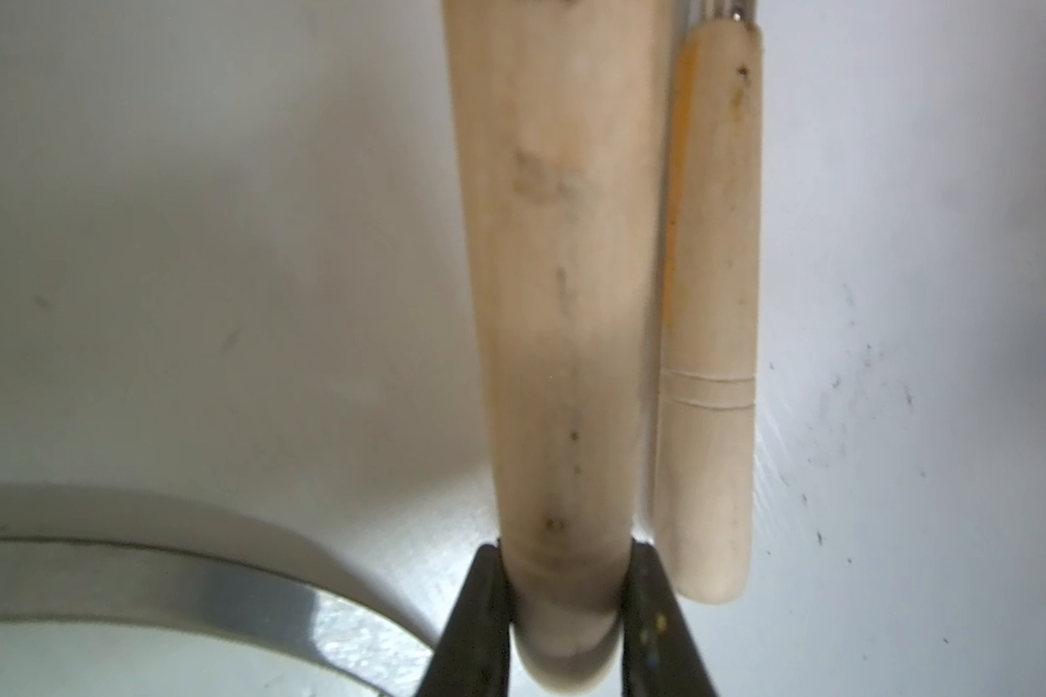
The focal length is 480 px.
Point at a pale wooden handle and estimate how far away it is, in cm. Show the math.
Pixel: (704, 455)
Endpoints: (662, 309), (756, 312)
Apparent span = sqrt((756 - 662)**2 + (312 - 309)**2) = 94 px
Actual span ~ 2.2 cm
Distance = focal length * actual span / apparent span = 480 * 2.2 / 94 = 11.2 cm
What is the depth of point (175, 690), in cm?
10.5
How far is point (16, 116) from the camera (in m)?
0.091
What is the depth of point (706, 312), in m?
0.115
